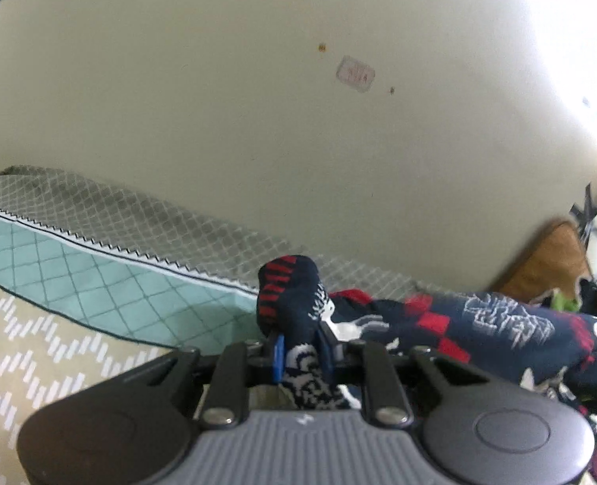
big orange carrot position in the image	big orange carrot not visible
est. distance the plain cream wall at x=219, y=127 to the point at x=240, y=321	17.3 cm
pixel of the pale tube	not in the image
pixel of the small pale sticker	x=356, y=74
